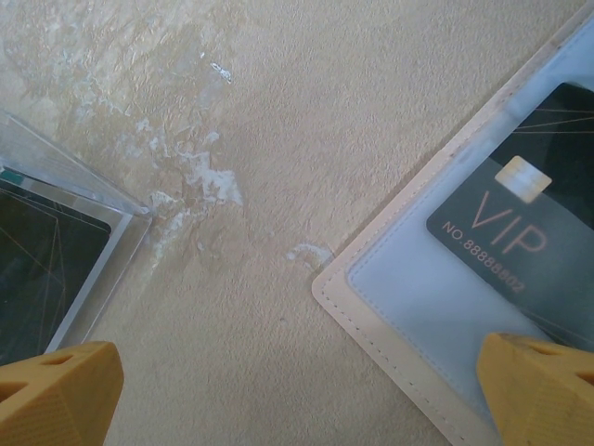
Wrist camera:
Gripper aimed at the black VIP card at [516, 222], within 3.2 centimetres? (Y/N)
N
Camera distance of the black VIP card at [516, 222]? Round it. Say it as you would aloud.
nine centimetres
